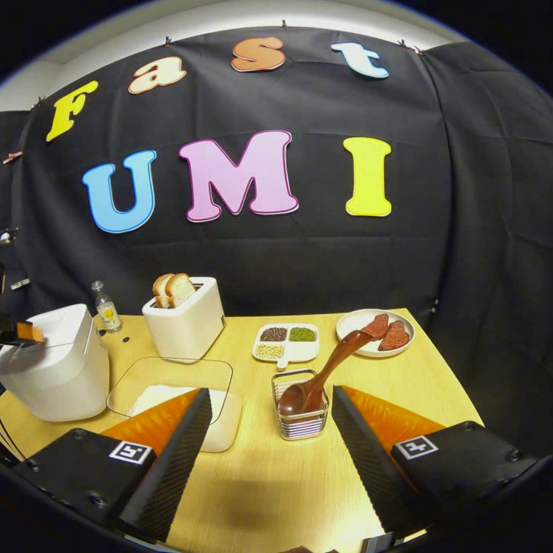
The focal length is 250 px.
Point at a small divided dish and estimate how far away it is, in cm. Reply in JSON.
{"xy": [276, 348], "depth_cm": 55.7}
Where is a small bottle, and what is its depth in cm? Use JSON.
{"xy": [101, 300], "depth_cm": 64.9}
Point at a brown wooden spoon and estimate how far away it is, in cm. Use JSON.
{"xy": [299, 400], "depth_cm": 31.6}
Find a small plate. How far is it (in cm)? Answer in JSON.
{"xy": [354, 319], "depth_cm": 64.2}
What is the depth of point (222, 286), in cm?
82.2
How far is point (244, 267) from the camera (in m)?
0.79
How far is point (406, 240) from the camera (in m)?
0.74
